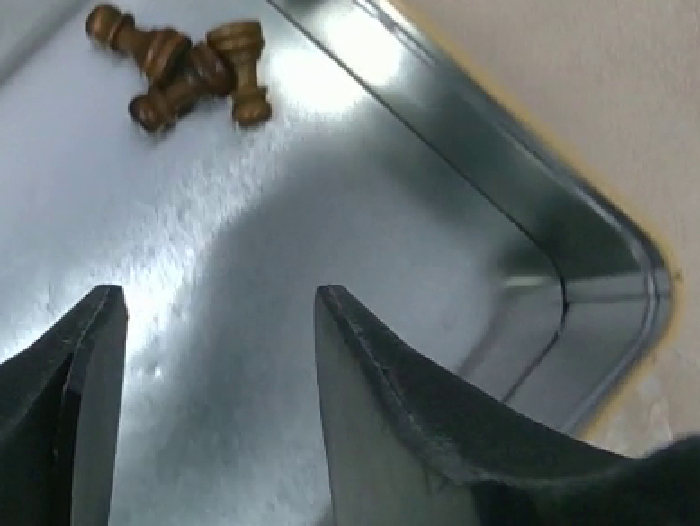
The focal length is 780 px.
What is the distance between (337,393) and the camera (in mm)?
123

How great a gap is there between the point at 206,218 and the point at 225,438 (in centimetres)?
5.9

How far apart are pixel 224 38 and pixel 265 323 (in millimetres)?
77

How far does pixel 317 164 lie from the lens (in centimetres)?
21.8

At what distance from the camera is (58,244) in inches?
8.03

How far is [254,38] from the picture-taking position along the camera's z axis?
0.203m

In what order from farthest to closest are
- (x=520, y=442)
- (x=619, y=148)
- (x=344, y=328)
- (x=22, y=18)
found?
(x=619, y=148) > (x=22, y=18) > (x=344, y=328) > (x=520, y=442)

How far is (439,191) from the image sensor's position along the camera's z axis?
22.3 cm

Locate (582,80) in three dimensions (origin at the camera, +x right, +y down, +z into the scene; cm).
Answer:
(6.7, -5.4, 23.9)

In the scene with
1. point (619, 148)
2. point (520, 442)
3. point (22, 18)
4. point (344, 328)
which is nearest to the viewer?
point (520, 442)

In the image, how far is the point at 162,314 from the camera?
0.683 feet

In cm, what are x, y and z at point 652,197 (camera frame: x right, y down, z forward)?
(8.5, -1.9, 23.9)

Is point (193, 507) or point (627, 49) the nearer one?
point (193, 507)

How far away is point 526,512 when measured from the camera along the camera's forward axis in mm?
49

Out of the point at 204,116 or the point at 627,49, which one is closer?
the point at 204,116

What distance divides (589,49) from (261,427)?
14.5 cm

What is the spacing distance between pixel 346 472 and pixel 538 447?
0.044 m

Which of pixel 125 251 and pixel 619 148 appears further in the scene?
pixel 619 148

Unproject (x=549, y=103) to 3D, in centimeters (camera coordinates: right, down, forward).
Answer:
(5.7, -4.6, 23.6)

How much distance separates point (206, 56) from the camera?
20.0 centimetres

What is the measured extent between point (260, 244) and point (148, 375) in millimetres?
47

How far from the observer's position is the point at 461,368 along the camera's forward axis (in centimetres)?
22.1

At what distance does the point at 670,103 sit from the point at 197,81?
0.139 meters
